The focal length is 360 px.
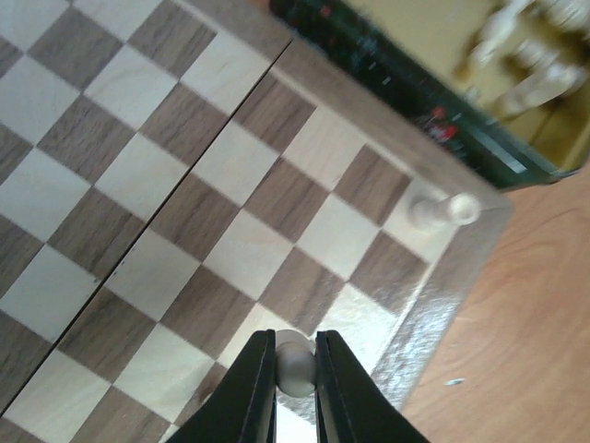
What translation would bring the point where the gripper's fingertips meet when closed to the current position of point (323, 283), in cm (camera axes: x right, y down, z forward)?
(1.3, -0.7, 7.1)

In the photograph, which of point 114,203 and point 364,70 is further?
point 364,70

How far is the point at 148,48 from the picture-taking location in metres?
0.17

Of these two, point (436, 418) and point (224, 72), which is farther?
point (436, 418)

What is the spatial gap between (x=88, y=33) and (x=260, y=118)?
86mm

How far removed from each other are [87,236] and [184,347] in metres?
0.06

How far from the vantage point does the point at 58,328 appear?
0.483 ft

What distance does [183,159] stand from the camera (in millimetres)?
162

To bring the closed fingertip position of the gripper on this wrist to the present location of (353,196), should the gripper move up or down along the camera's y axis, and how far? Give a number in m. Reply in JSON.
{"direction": "up", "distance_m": 0.047}

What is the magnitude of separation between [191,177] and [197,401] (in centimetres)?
9.7

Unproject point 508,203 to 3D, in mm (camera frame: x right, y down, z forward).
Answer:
(111, -10, 184)

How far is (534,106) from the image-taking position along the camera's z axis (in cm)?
19.8

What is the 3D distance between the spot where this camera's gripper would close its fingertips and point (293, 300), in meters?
0.07

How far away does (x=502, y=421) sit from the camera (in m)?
0.20

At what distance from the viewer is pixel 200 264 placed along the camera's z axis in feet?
0.52

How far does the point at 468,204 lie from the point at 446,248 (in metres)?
0.04

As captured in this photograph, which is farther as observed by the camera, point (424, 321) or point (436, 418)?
point (436, 418)

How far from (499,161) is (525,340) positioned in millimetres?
107

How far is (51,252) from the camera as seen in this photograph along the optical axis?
5.91 inches

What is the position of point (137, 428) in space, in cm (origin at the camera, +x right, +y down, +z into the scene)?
(-6.4, 8.5, 14.8)

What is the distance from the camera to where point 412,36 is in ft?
0.69

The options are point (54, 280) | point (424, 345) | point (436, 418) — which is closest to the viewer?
point (54, 280)

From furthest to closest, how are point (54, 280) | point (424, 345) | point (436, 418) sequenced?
1. point (436, 418)
2. point (424, 345)
3. point (54, 280)

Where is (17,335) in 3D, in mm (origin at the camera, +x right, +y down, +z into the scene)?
(-111, 46, 145)

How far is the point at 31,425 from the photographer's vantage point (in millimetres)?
142

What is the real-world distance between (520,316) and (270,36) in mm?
204

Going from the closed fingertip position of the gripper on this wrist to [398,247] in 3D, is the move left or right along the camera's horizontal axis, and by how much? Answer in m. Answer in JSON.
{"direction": "right", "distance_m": 0.050}
